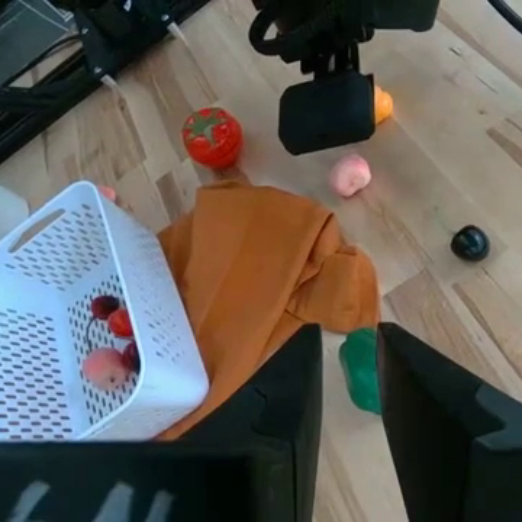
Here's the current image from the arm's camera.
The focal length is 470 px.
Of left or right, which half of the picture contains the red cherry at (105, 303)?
left
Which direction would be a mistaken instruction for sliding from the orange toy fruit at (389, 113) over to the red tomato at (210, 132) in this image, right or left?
right
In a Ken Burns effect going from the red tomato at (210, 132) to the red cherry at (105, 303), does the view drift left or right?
left
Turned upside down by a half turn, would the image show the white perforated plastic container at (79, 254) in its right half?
yes
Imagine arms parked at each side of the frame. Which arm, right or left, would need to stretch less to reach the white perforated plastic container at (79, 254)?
left
